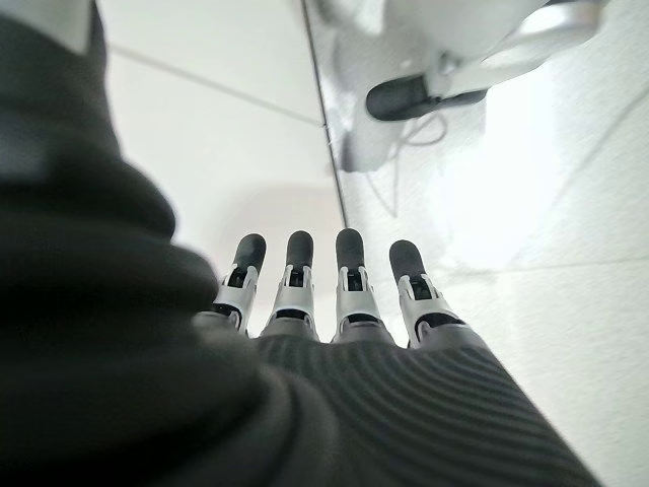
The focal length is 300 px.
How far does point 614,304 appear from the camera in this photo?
1.446ft

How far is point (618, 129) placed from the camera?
394 mm

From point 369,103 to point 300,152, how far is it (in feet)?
0.590

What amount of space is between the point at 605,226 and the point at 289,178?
0.457m

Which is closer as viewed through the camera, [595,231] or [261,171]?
[261,171]

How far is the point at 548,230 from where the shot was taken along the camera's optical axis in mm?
456

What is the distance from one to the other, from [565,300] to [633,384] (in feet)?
0.561

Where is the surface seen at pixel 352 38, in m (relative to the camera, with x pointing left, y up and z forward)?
(-0.090, 0.348, 0.507)

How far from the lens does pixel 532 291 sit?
48.4 centimetres

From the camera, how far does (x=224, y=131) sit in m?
0.255

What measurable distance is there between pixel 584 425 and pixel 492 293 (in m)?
0.273

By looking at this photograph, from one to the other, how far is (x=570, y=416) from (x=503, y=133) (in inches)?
19.14

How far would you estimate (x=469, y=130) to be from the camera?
47.1cm

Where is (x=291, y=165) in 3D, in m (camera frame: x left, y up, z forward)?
(0.009, 0.096, 0.362)

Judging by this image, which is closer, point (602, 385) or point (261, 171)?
point (261, 171)

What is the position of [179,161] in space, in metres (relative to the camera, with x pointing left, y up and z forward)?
(0.081, 0.057, 0.207)

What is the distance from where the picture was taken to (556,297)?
1.548 feet

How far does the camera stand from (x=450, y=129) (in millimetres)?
481

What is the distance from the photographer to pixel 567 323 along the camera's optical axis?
1.555ft

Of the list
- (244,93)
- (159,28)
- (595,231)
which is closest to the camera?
(159,28)

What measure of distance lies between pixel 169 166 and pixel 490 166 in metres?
0.472

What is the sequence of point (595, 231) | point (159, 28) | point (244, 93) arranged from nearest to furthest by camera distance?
point (159, 28), point (244, 93), point (595, 231)

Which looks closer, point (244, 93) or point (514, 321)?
point (244, 93)
